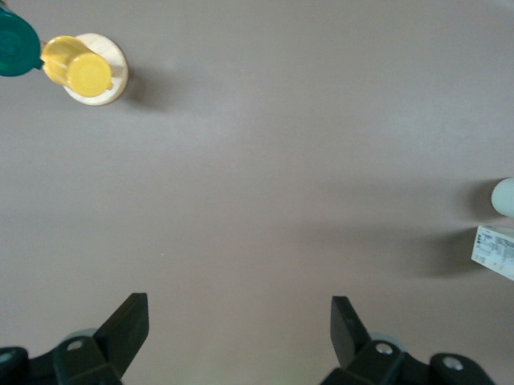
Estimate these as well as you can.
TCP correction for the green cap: Left 24.9 cm, then up 20.9 cm
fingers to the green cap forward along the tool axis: 19.0 cm
